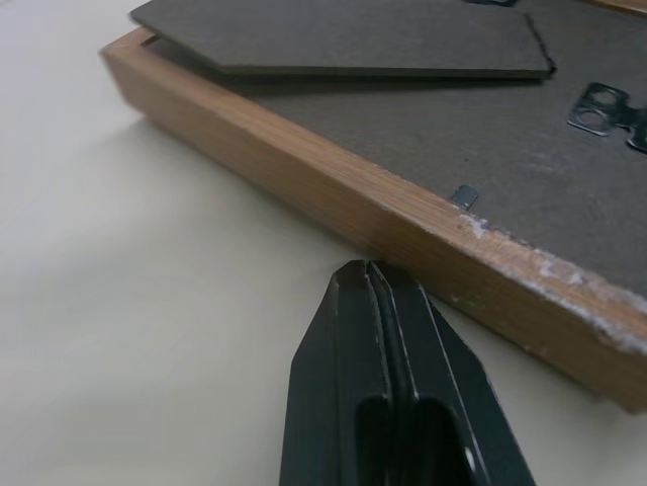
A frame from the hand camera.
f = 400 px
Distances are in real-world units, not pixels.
The straight-line distance between point (x=266, y=96) and point (x=416, y=413) is nine centimetres.
Between point (x=416, y=413) and point (x=266, y=96), the nearer to the camera turns out to be point (x=416, y=413).
The photo places point (x=604, y=173) at a depth of nine centimetres.
Between point (x=573, y=217) and point (x=436, y=34), the one that comes first in depth is point (x=573, y=217).
Between point (x=303, y=218) and point (x=369, y=298), the one more in the foreground is point (x=369, y=298).
Measured in 3D, the distance from point (x=604, y=173) to point (x=436, y=34) is six centimetres.
